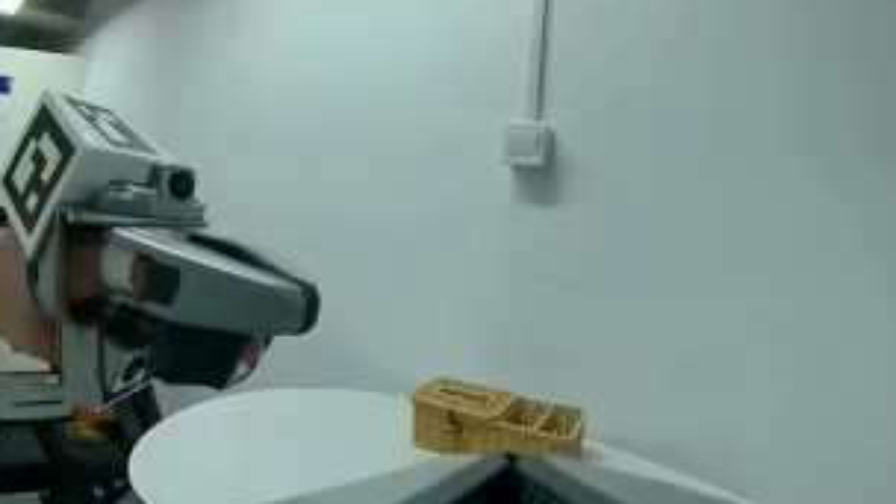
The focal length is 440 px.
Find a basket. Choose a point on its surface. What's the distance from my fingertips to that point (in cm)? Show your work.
Where the fingertips would meet: pixel (485, 452), depth ≈ 10.7 cm
Basket: pixel (496, 422), depth ≈ 73.5 cm
Ahead = object depth − fingertip depth = 73.5 − 10.7 = 62.8 cm
Right of the fingertips ≈ -2.2 cm
Down from the fingertips ≈ 25.7 cm
Straight-line distance = √(ahead² + right² + down²) = √(62.8² + (-2.2)² + 25.7²) = 67.9 cm
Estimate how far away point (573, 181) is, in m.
0.905
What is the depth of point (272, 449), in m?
0.715
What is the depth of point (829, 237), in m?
0.719
